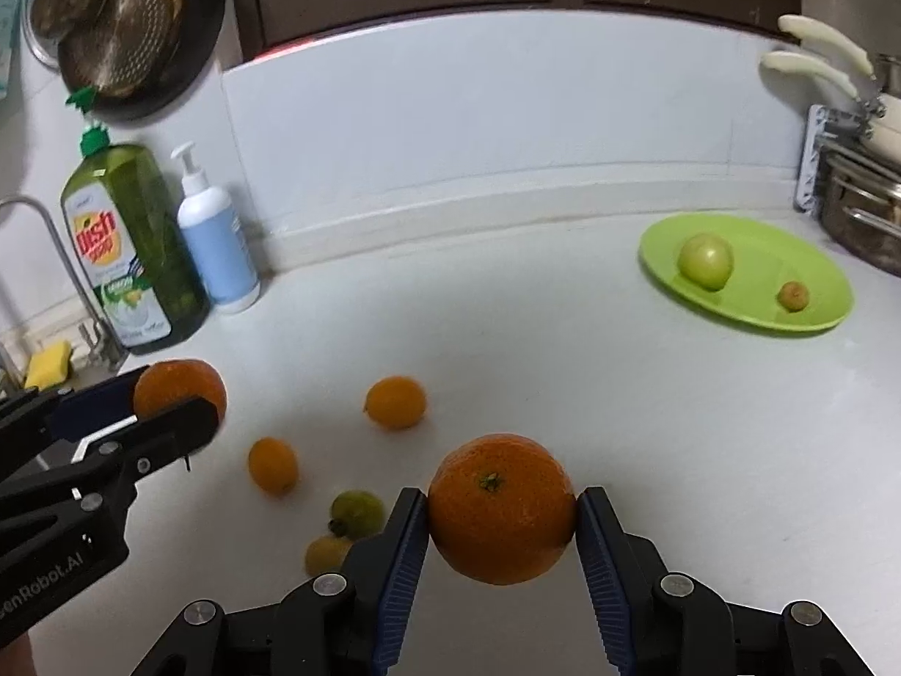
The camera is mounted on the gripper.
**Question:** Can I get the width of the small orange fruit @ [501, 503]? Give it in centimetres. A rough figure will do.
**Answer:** 4 centimetres

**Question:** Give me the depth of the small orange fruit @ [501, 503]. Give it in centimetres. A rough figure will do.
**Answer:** 11 centimetres

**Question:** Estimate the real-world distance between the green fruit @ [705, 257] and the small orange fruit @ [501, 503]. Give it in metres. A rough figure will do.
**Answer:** 0.33 metres

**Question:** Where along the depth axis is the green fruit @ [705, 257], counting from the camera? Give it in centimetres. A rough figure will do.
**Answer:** 35 centimetres

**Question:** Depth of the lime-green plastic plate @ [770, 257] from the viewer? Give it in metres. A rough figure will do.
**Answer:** 0.42 metres

